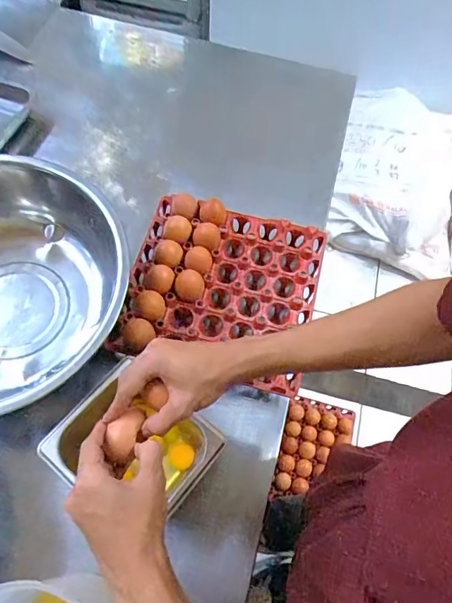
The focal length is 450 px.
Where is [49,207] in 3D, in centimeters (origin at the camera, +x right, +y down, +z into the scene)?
(-26.7, -14.2, 68.2)

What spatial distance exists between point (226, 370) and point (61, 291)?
0.380 meters

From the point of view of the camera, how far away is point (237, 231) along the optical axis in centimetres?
75.7

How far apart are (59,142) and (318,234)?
1.654 ft

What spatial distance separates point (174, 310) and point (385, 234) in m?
1.141

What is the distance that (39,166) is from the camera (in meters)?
0.653

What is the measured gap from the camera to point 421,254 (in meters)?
1.573

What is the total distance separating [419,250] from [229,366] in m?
1.320

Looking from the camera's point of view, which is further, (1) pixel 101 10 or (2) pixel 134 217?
(1) pixel 101 10

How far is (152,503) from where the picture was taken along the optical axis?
0.402 metres

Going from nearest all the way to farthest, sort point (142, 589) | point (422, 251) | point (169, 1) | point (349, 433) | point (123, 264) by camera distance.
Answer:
point (142, 589) < point (123, 264) < point (349, 433) < point (422, 251) < point (169, 1)

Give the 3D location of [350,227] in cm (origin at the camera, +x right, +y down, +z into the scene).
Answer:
(44.3, -26.5, 159.9)

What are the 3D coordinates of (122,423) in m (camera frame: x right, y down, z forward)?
(-0.104, 0.122, 0.453)

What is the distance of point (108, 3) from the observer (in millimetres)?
1774

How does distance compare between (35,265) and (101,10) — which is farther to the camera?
(101,10)

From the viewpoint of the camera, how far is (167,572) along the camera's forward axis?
0.365 metres

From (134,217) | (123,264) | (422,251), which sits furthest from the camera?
(422,251)

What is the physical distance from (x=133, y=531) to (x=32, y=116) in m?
0.745

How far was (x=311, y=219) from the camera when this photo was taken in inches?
62.73

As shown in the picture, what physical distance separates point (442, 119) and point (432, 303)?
1557 mm

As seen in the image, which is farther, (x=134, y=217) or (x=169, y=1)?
(x=169, y=1)

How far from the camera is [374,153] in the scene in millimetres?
1603

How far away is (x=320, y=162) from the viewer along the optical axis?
1412 millimetres
